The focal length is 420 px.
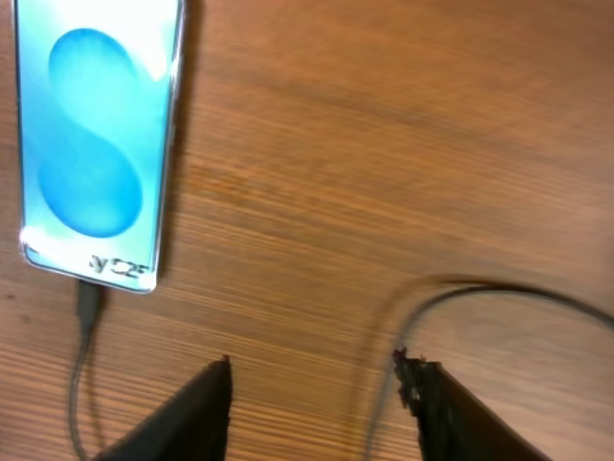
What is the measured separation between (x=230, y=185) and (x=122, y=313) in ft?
0.325

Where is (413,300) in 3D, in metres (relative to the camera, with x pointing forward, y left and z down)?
(0.216, -0.056, 0.037)

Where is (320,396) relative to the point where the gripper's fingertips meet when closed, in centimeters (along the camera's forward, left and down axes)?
(15.0, -0.4, 6.3)

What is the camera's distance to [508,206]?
0.193 metres

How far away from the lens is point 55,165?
19.5cm

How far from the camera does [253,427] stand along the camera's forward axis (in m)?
0.257

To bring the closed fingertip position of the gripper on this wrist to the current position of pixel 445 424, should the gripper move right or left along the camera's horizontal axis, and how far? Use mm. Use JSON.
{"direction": "right", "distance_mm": 20}

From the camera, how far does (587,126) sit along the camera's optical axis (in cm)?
17.7

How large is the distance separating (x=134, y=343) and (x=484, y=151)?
0.212 metres

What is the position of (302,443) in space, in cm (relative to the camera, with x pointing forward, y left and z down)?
(26.0, 0.2, 13.4)

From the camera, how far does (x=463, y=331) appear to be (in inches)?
8.71

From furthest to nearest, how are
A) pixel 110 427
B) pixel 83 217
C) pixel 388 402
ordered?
pixel 110 427 → pixel 388 402 → pixel 83 217

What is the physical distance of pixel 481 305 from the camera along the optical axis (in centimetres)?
21.5

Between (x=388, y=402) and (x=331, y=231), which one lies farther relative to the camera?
(x=388, y=402)

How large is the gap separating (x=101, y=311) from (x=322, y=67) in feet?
0.575

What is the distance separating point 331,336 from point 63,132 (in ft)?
0.538

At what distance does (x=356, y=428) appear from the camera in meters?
0.252

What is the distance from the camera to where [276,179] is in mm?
198

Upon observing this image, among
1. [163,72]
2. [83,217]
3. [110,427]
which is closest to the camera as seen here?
[163,72]

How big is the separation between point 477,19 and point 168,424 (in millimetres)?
179

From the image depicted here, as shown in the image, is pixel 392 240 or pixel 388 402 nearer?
pixel 392 240

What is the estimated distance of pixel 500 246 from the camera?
201mm

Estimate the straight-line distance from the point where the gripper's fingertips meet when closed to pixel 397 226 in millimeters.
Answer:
120

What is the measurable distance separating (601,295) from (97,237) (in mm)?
257

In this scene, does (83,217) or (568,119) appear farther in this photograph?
(83,217)

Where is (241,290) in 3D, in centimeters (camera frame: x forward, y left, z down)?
(22.1, 3.4, 3.1)

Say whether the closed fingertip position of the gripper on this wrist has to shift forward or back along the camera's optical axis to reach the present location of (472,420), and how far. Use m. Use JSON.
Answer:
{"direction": "back", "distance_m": 0.030}
